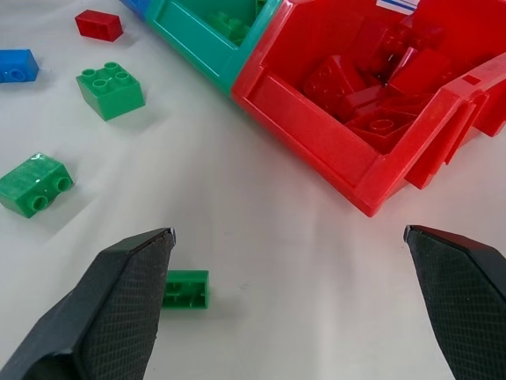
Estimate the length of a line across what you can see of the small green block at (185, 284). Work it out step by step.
Physical span ≈ 1.8 cm
Endpoints: (185, 270), (185, 309)
Span in the image = 309 - 270 = 39 px
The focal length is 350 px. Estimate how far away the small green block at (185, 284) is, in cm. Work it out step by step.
Distance from the camera = focal length * physical span / span in the image = 350 * 1.8 / 39 = 16.2 cm
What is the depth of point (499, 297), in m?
0.06
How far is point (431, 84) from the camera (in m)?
0.23
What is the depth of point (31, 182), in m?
0.19
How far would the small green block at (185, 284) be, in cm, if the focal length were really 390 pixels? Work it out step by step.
Distance from the camera = focal length * physical span / span in the image = 390 * 1.8 / 39 = 18.0 cm
